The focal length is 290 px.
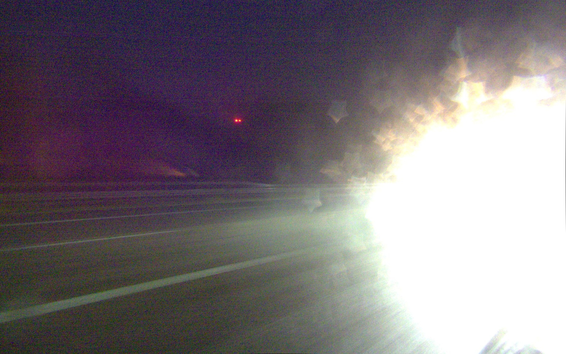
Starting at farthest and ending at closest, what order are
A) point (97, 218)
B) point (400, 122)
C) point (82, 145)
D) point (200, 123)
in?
point (400, 122)
point (200, 123)
point (82, 145)
point (97, 218)

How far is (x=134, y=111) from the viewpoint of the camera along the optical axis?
20.7 m

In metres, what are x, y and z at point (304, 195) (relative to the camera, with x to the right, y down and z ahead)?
(1.85, 1.51, 21.20)

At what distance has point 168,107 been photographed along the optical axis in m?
23.4

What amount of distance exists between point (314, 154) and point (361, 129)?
12.2 m

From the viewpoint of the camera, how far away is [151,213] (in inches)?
444

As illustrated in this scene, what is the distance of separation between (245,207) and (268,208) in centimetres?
109

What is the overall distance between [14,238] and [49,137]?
12.7m

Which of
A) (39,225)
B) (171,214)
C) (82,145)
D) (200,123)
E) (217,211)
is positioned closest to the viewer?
(39,225)

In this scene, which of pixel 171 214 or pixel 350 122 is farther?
pixel 350 122

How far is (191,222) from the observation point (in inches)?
365

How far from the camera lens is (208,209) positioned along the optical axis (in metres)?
12.7

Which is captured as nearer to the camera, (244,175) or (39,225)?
(39,225)

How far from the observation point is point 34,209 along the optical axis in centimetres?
1175

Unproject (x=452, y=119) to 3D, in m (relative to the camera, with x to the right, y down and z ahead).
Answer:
(34.07, -10.24, 57.36)

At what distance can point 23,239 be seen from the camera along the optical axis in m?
6.67

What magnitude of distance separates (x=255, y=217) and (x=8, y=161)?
16714 mm

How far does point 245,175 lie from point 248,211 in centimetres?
1313

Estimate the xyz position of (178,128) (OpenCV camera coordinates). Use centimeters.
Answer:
(-803, -342, 2328)

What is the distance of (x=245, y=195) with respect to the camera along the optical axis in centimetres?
2008

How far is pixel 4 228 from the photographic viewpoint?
314 inches

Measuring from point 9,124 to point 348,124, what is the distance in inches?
1135

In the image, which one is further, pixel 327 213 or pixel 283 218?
pixel 327 213
